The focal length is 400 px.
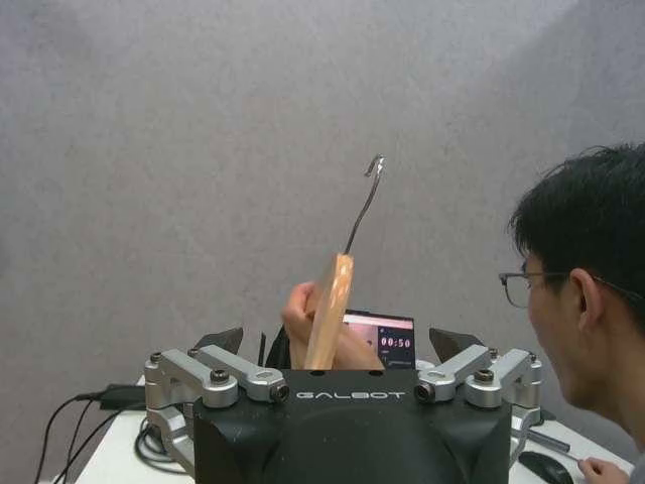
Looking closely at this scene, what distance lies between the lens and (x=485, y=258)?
1.285 meters

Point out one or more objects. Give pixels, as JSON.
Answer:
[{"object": "stiff wooden hanger", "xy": [330, 307]}]

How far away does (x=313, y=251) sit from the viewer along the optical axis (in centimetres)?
116.0

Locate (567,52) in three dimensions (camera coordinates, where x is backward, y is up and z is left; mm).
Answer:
(-1346, 658, -855)

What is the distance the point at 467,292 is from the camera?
1271mm

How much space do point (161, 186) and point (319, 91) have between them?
52.6 centimetres

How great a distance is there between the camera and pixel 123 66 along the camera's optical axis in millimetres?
1042

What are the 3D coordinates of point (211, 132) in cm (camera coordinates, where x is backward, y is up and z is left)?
(-109.3, 31.1, 29.7)

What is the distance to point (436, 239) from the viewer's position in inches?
49.06

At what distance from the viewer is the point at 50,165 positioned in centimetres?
100.8

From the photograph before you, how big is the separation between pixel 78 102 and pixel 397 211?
92.9 centimetres

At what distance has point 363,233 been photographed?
45.53 inches

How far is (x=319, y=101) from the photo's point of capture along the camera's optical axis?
3.800 ft

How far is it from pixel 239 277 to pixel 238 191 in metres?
0.244

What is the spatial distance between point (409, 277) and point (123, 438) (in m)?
0.857
